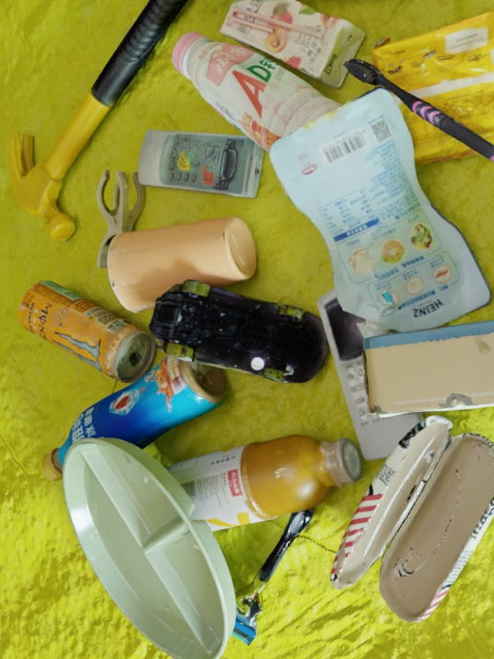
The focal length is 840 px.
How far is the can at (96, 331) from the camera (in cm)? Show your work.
Opposite edges: (23, 296), (150, 366)
Physical span ≈ 14.7 cm
Span in the image = sqrt((150 - 23)^2 + (366 - 296)^2) = 145 px
Depth = focal length * physical span / span in the image = 840 * 14.7 / 145 = 85.2 cm
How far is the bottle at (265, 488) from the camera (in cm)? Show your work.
Opposite edges: (191, 499), (361, 456)
Physical span ≈ 15.3 cm
Span in the image = sqrt((361 - 191)^2 + (499 - 456)^2) = 175 px
Depth = focal length * physical span / span in the image = 840 * 15.3 / 175 = 73.4 cm
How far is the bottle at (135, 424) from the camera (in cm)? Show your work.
Opposite edges: (43, 471), (223, 369)
Physical span ≈ 20.0 cm
Span in the image = sqrt((223 - 43)^2 + (471 - 369)^2) = 207 px
Depth = focal length * physical span / span in the image = 840 * 20.0 / 207 = 81.2 cm
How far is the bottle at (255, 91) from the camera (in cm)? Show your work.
Opposite edges: (178, 39), (302, 126)
Physical span ≈ 13.4 cm
Span in the image = sqrt((302 - 178)^2 + (126 - 39)^2) = 151 px
Depth = focal length * physical span / span in the image = 840 * 13.4 / 151 = 74.5 cm
